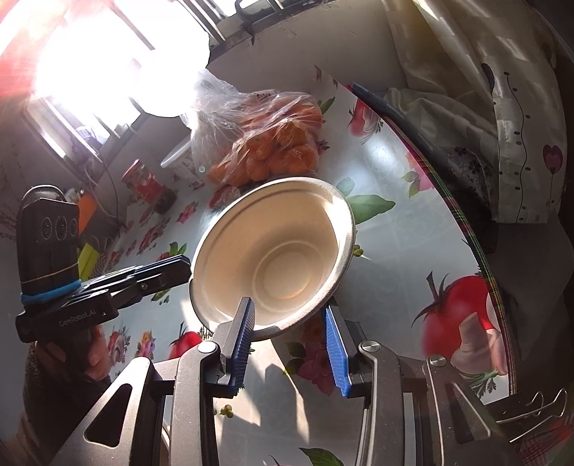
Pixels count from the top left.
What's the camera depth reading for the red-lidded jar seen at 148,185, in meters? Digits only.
0.436
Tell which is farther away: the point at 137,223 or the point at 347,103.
point at 137,223
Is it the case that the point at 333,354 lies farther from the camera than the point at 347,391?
yes
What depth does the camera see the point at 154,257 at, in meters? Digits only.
0.370
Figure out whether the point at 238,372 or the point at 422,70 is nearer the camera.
point at 238,372
